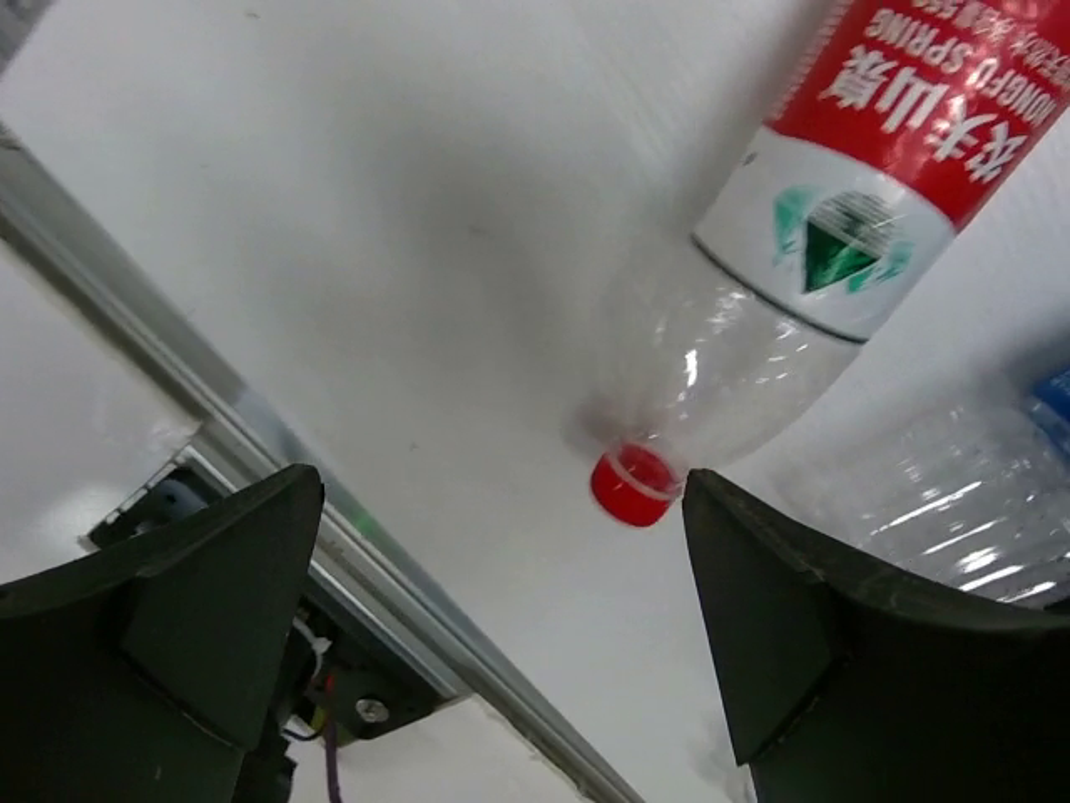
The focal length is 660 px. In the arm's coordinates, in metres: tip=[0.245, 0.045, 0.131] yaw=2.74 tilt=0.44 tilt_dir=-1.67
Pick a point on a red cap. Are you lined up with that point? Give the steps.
Red cap: pixel (632, 484)
Going straight down, the gripper lands at: (554, 312)
Offset right in the image ≈ 0.033 m
Offset up in the image ≈ -0.050 m
Image right, in the arm's axes = (cos(yaw), sin(yaw)) = (cos(2.74), sin(2.74)) = (-0.920, 0.391)
Image up, in the arm's axes = (-sin(yaw), cos(yaw)) = (-0.391, -0.920)
Move = offset right × image right + offset up × image up = 0.033 × (-0.920, 0.391) + (-0.050) × (-0.391, -0.920) = (-0.011, 0.059) m
New position = tip + move = (0.245, 0.045) + (-0.011, 0.059) = (0.234, 0.104) m
Length of the move = √((-0.011)² + 0.059²) = 0.060 m
Lined up (within 0.02 m)? 0.060 ≥ 0.02, so no
